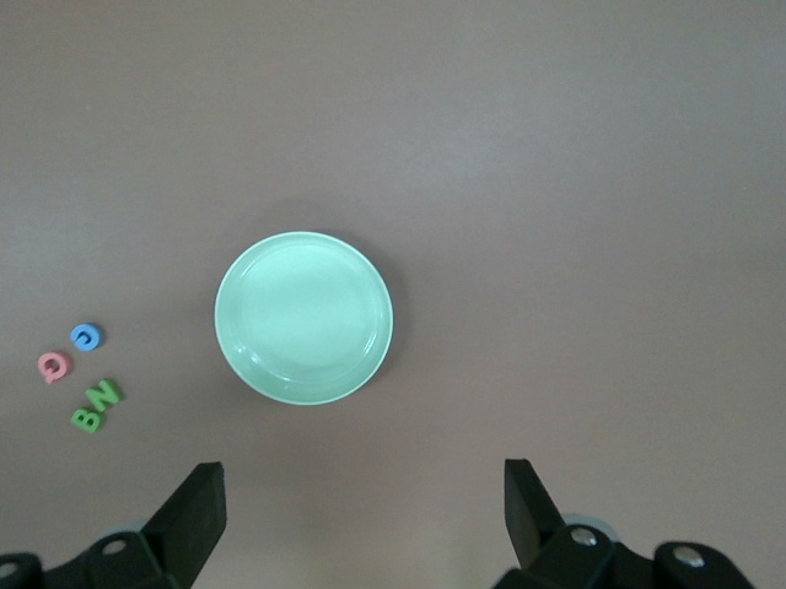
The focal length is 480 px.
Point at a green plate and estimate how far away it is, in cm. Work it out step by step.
Pixel: (306, 318)
Edge pixels: (214, 319), (393, 319)
Span in the image = 393 − 214 = 179 px
True span ≈ 20.0 cm
Distance = focal length × true span / span in the image = 480 × 20.0 / 179 = 53.6 cm
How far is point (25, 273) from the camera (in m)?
0.542
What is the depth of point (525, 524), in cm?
12.3
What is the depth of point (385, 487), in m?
0.594
